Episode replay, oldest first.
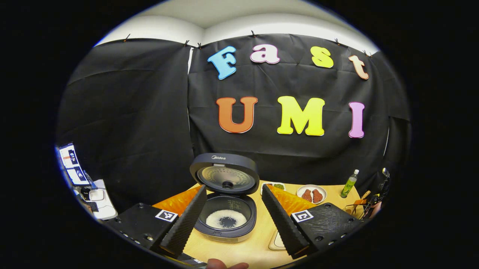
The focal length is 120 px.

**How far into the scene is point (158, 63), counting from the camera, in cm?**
59.8

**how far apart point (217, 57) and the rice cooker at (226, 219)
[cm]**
122.8

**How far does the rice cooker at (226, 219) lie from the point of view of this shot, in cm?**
36.5

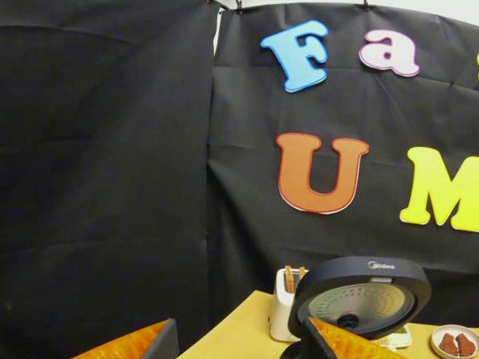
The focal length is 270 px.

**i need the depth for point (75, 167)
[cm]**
61.2

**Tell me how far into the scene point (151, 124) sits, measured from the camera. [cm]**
79.6

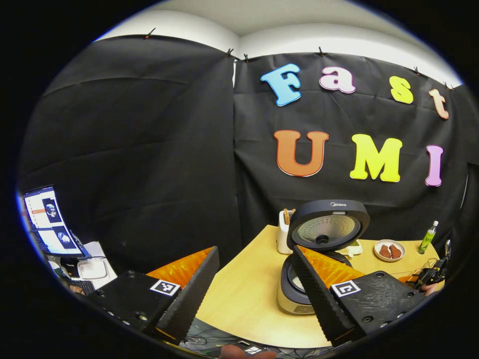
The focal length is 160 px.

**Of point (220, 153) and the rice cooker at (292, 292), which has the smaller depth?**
rice cooker at (292, 292)

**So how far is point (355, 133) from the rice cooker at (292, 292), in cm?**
89.4

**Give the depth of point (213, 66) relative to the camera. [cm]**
74.3

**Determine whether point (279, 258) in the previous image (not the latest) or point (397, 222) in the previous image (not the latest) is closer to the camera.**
point (397, 222) in the previous image (not the latest)

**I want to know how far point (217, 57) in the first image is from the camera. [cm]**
80.1

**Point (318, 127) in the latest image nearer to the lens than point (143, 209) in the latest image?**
no

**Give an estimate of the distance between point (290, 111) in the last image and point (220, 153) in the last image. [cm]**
51.2

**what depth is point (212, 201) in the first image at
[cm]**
40.0

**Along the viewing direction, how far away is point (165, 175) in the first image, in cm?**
78.5

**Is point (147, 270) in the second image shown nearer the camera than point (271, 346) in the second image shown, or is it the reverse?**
point (271, 346) in the second image shown

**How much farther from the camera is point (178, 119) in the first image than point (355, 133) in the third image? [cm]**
19.8

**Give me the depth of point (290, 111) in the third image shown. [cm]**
84.1

